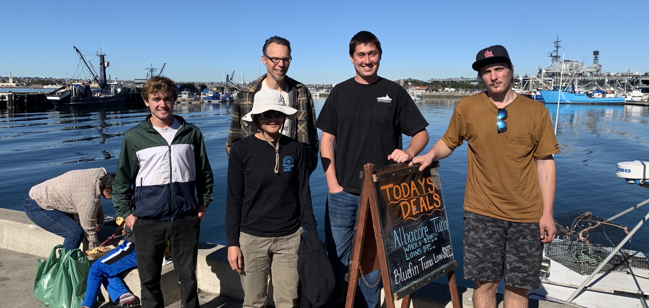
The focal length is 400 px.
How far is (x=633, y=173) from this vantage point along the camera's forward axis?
11.2 feet

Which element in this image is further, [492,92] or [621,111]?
[621,111]

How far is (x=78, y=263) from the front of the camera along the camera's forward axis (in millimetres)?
3580

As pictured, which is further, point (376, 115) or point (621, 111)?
point (621, 111)

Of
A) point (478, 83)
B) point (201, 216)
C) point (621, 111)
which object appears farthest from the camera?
point (621, 111)

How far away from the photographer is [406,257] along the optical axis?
2.73 m

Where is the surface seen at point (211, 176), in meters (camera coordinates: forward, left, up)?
(3.33, 0.95, -0.19)

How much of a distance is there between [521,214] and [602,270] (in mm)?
2591

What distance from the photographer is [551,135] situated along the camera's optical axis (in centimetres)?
261

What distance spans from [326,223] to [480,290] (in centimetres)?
123

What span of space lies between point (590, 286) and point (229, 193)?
12.5 ft

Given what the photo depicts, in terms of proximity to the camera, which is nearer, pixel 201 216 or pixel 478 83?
pixel 478 83

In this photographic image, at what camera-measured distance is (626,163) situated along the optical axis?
3.53 meters

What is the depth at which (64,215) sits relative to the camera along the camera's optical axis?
4.07 meters

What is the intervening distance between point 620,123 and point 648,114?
1753 centimetres

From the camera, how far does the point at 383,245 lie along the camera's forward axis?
2.57 metres

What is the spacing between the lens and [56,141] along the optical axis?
2517 cm

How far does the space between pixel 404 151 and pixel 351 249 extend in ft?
2.64

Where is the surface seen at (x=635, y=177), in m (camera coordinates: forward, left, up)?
(3.43, -2.70, -0.21)

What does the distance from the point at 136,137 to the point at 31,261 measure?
2.97 meters

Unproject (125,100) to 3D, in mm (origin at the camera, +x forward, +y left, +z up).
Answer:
(71812, 36066, 9643)

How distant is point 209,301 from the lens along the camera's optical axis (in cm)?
375

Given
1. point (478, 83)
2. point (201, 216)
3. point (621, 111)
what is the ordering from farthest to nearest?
point (621, 111), point (201, 216), point (478, 83)
